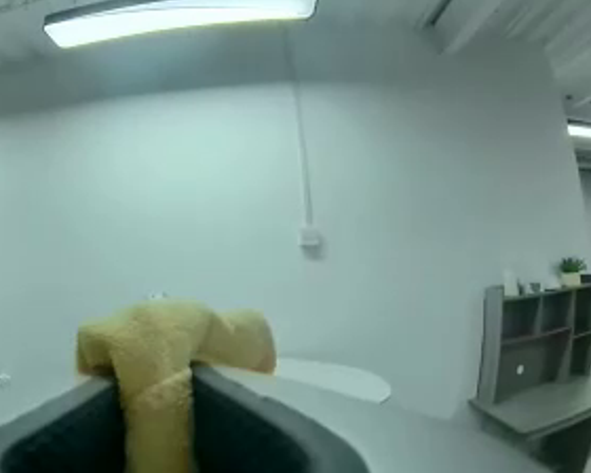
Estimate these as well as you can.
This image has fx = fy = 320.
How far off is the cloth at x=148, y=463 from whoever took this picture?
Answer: 8.6 cm
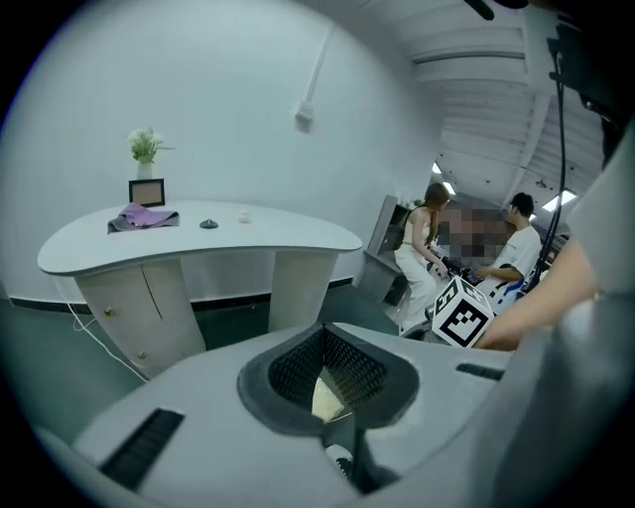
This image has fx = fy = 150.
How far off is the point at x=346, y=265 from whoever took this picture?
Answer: 151.4 cm
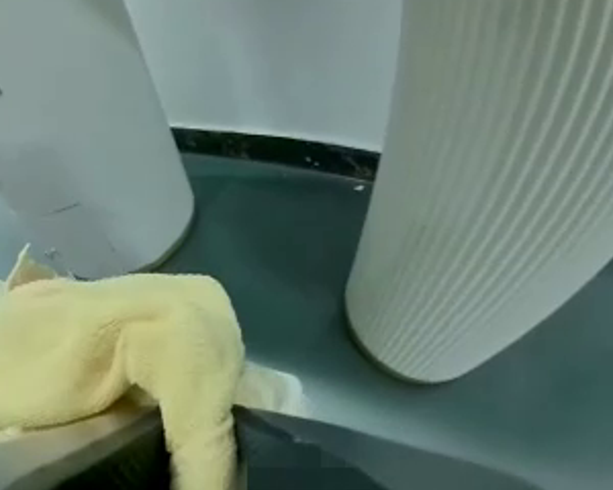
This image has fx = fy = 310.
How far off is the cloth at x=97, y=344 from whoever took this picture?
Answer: 8.7 cm
